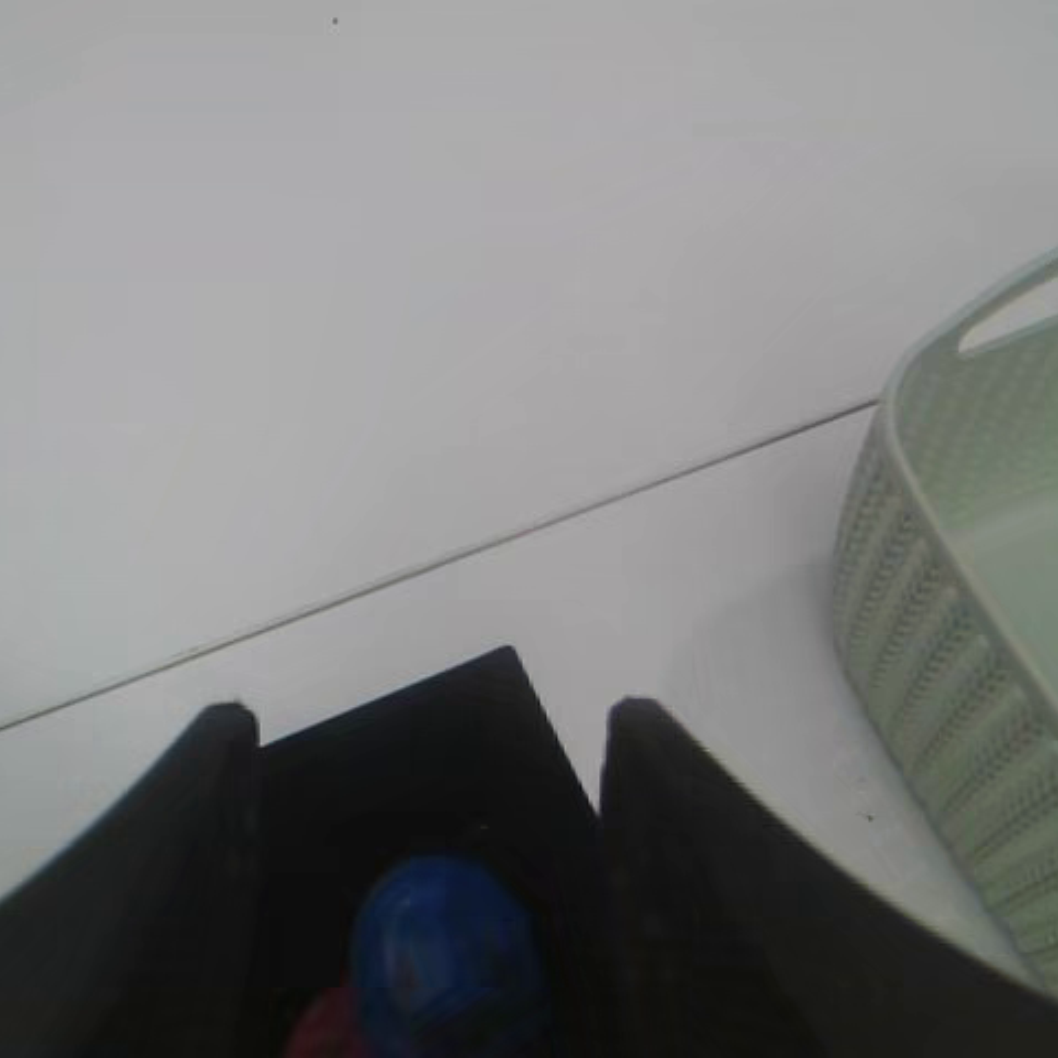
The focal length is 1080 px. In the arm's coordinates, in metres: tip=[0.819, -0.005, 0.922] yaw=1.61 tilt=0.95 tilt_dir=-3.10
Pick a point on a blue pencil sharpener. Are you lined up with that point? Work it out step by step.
Blue pencil sharpener: pixel (448, 959)
Going straight down, the gripper lands at: (426, 969)
Gap right in the image ~ 0.004 m
Gap up in the image ~ 0.002 m
Image right, in the arm's axes = (cos(yaw), sin(yaw)) = (cos(1.61), sin(1.61)) = (-0.039, 0.999)
Image up, in the arm's axes = (-sin(yaw), cos(yaw)) = (-0.999, -0.039)
Move = gap right * image right + gap up * image up = 0.004 * (-0.039, 0.999) + 0.002 * (-0.999, -0.039) = (-0.002, 0.004) m
Target = tip + move = (0.819, -0.005) + (-0.002, 0.004) = (0.817, -0.001) m
Distance to move = sqrt((-0.002)**2 + 0.004**2) = 0.004 m
Lined up (within 0.02 m)? 0.004 < 0.02, so yes
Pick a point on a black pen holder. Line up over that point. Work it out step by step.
Black pen holder: pixel (433, 761)
Going straight down, the gripper lands at: (426, 969)
Gap right in the image ~ 0.001 m
Gap up in the image ~ 0.030 m
Image right, in the arm's axes = (cos(yaw), sin(yaw)) = (cos(1.61), sin(1.61)) = (-0.039, 0.999)
Image up, in the arm's axes = (-sin(yaw), cos(yaw)) = (-0.999, -0.039)
Move = gap right * image right + gap up * image up = 0.001 * (-0.039, 0.999) + 0.030 * (-0.999, -0.039) = (-0.030, 0.000) m
Target = tip + move = (0.819, -0.005) + (-0.030, 0.000) = (0.789, -0.005) m
Distance to move = sqrt((-0.030)**2 + 0.000**2) = 0.030 m
Lined up to begin with (within 0.02 m)? 0.030 >= 0.02, so no
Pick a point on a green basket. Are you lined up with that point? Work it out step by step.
Green basket: pixel (984, 664)
Going straight down, the gripper lands at: (426, 969)
Gap right in the image ~ 0.109 m
Gap up in the image ~ 0.051 m
Image right, in the arm's axes = (cos(yaw), sin(yaw)) = (cos(1.61), sin(1.61)) = (-0.039, 0.999)
Image up, in the arm's axes = (-sin(yaw), cos(yaw)) = (-0.999, -0.039)
Move = gap right * image right + gap up * image up = 0.109 * (-0.039, 0.999) + 0.051 * (-0.999, -0.039) = (-0.055, 0.107) m
Target = tip + move = (0.819, -0.005) + (-0.055, 0.107) = (0.764, 0.102) m
Distance to move = sqrt((-0.055)**2 + 0.107**2) = 0.120 m
Lined up (within 0.02 m)? 0.120 >= 0.02, so no
